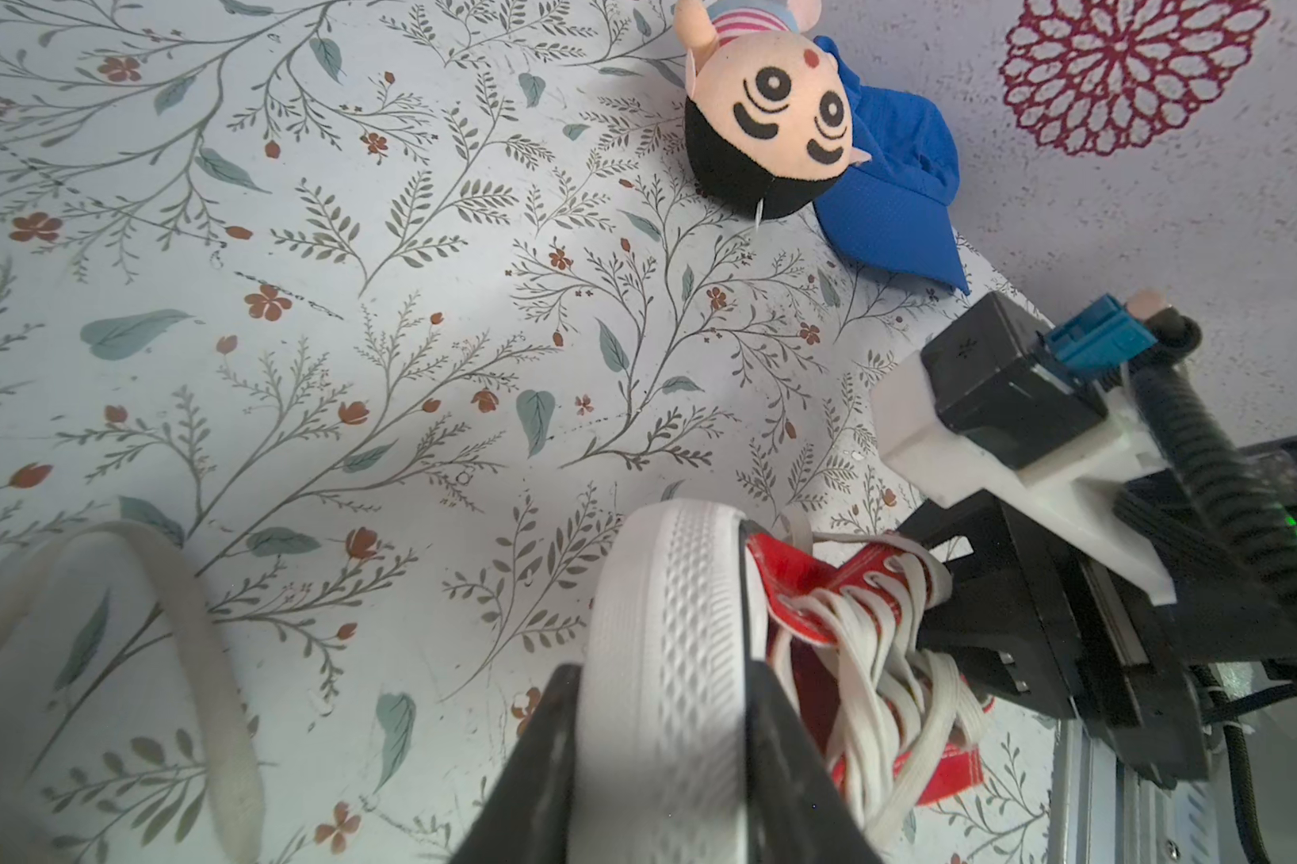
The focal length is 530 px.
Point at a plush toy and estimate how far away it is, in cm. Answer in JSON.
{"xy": [769, 114], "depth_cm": 34.2}
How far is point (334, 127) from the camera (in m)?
0.28
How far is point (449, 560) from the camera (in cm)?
21.8
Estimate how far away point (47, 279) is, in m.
0.20
